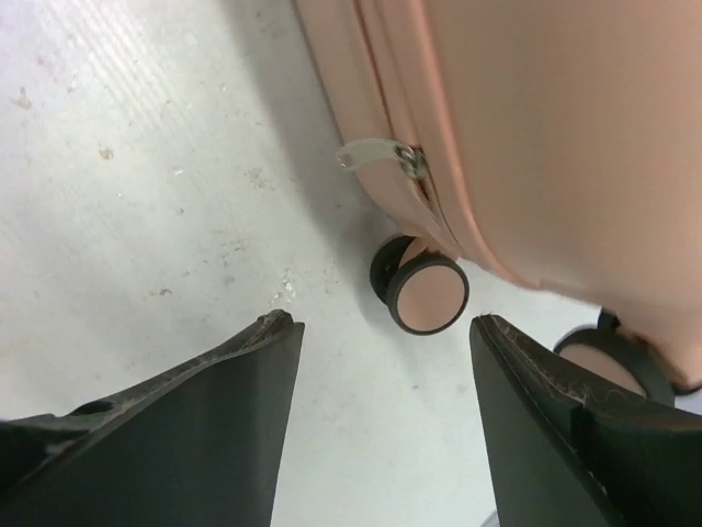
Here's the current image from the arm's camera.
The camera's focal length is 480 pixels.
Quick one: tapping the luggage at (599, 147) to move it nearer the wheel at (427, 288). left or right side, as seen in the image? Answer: Right.
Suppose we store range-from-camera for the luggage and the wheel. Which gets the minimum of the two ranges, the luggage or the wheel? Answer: The luggage.
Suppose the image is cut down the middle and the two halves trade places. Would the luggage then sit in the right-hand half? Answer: No.
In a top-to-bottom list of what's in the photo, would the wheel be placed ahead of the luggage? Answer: No.
